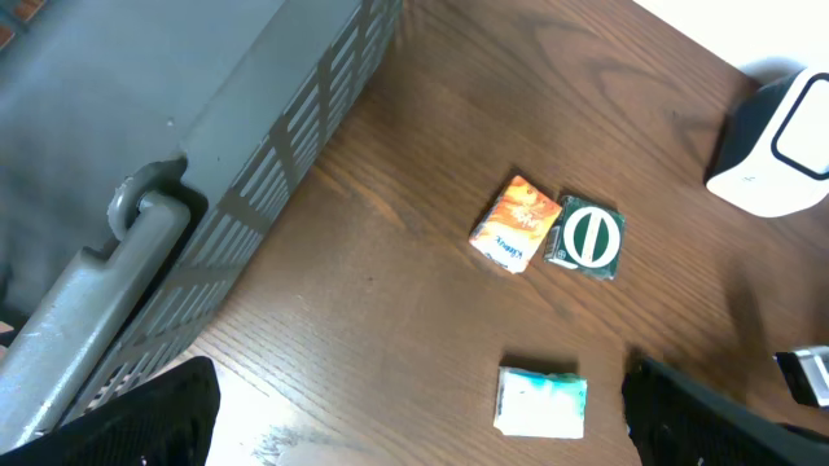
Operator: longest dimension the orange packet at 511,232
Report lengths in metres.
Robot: About 0.075 m.
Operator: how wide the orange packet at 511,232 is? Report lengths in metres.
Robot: About 0.052 m across.
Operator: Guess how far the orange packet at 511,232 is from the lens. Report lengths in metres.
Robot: That's 0.369 m.
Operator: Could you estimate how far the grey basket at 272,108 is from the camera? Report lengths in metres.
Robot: 0.178 m.
